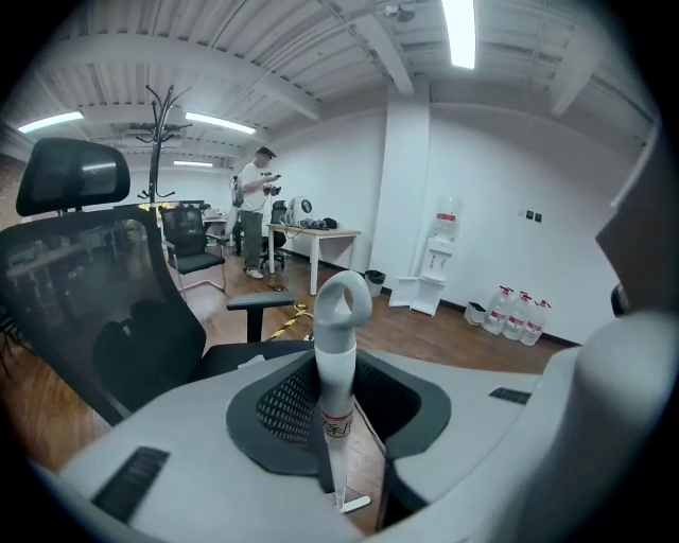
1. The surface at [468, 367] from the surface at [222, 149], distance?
695.2cm
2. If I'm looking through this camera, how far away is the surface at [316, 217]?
289.8cm
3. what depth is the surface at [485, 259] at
159.5cm
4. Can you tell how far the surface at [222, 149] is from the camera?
358.1cm
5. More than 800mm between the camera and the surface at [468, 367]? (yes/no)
yes
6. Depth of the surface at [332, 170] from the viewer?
249.8cm
